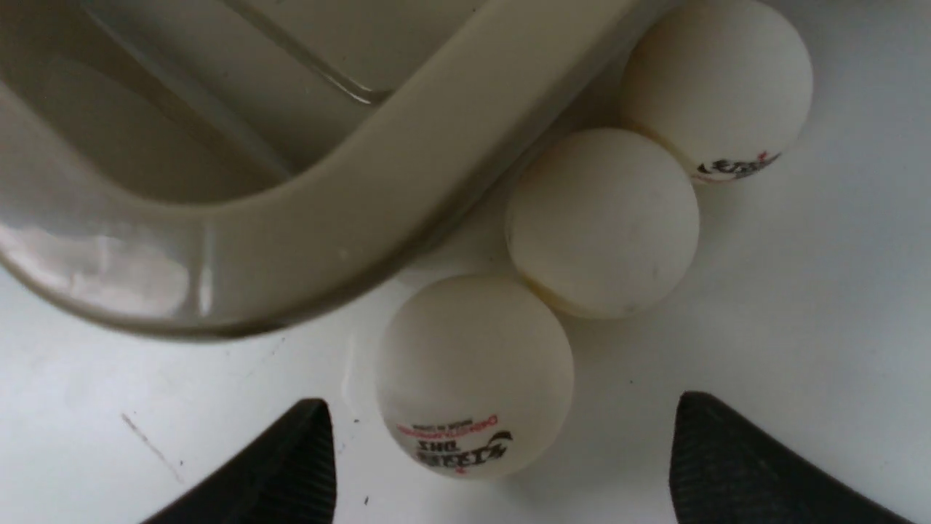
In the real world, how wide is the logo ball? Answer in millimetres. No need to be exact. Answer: 38
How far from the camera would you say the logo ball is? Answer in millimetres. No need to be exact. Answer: 118
